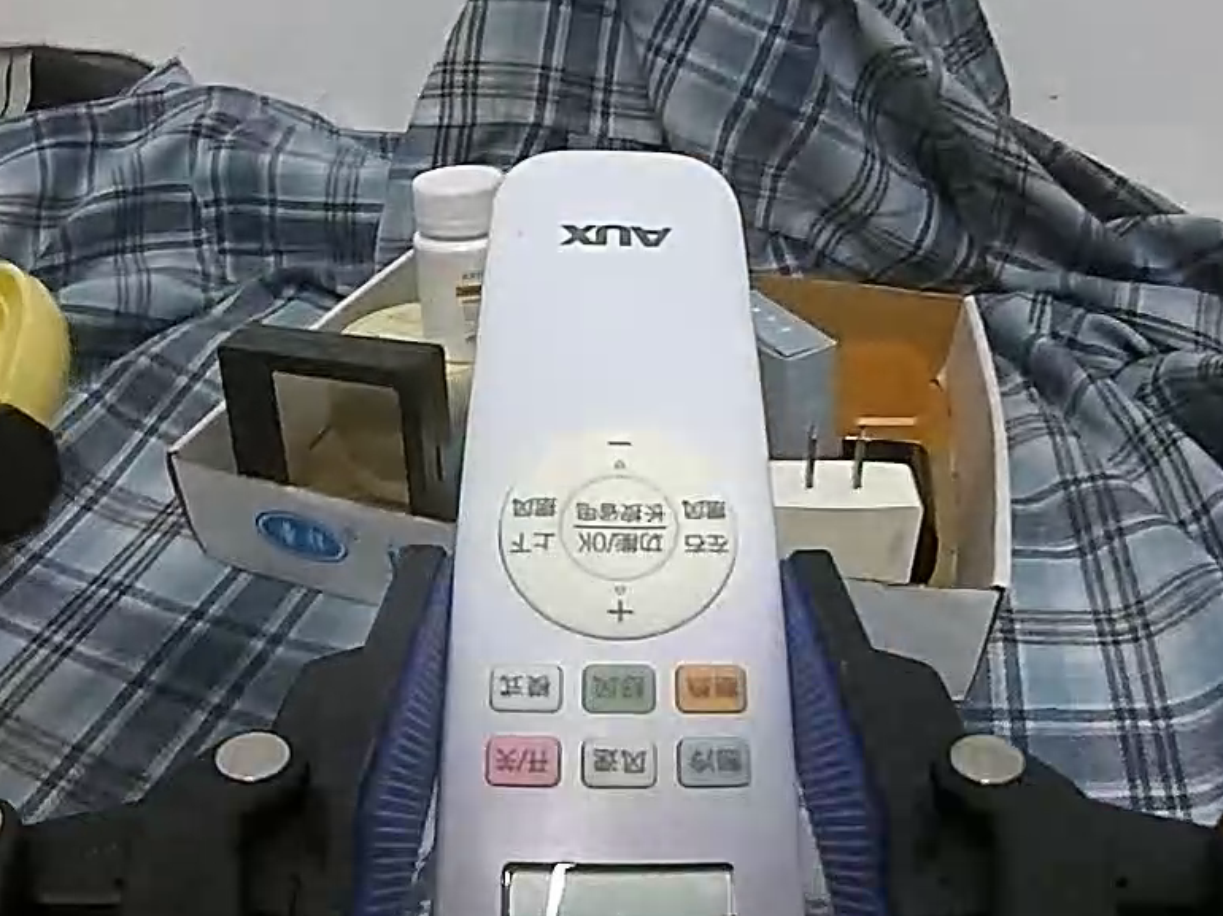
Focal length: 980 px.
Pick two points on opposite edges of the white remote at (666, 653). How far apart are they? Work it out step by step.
Real size: about 3.9 cm
Endpoints: (449, 646), (786, 658)
Size in the image = sqrt((786 - 449)^2 + (658 - 646)^2) = 337 px
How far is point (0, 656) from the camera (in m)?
0.243
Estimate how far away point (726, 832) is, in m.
0.093
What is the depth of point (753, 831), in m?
0.093
